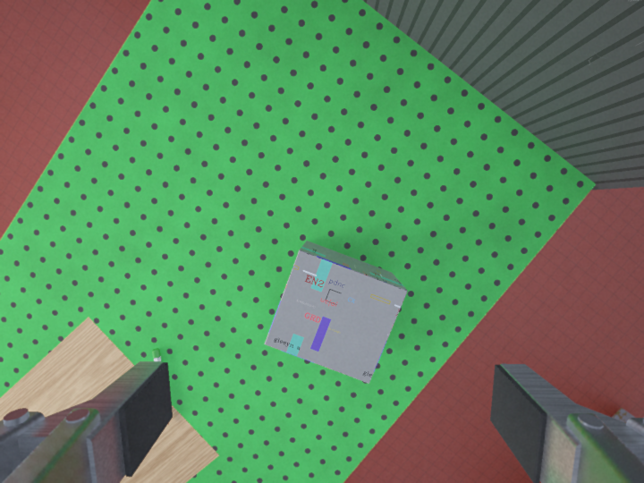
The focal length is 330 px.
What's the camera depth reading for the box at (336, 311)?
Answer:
36.2 cm
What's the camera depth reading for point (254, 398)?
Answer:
48.2 cm
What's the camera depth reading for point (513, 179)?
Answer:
43.7 cm
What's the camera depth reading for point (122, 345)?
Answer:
48.0 cm
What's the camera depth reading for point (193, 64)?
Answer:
43.6 cm
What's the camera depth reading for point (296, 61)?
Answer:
43.1 cm
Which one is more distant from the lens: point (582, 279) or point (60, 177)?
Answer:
Point (582, 279)
